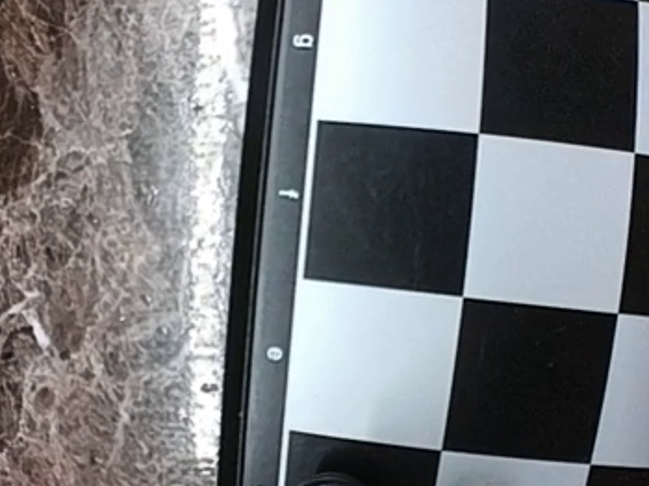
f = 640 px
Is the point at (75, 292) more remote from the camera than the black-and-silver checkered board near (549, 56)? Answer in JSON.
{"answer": true}

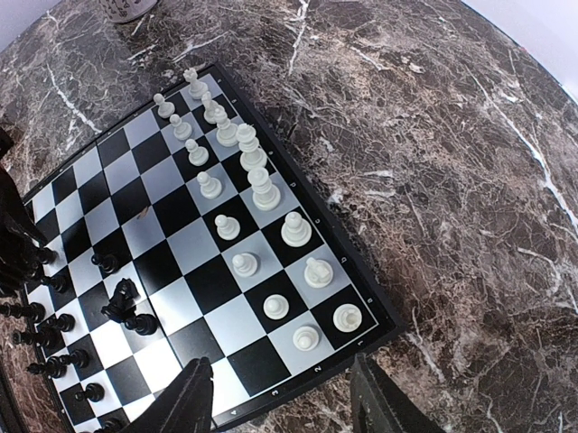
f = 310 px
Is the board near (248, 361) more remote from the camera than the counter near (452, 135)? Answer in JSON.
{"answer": false}

